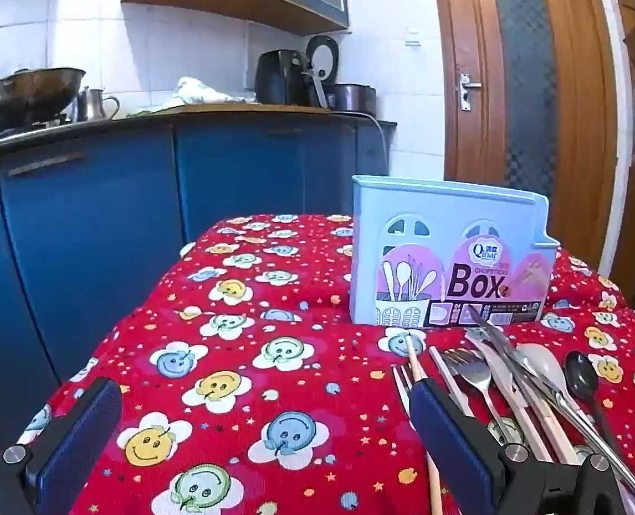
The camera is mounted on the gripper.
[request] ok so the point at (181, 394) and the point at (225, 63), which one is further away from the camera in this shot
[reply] point at (225, 63)
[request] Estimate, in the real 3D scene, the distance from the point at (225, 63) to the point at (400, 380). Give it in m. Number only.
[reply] 1.49
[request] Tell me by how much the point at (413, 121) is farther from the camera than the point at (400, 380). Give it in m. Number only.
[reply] 1.36
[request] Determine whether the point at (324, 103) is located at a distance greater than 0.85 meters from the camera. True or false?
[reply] true
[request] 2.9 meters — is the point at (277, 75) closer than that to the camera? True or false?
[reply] true
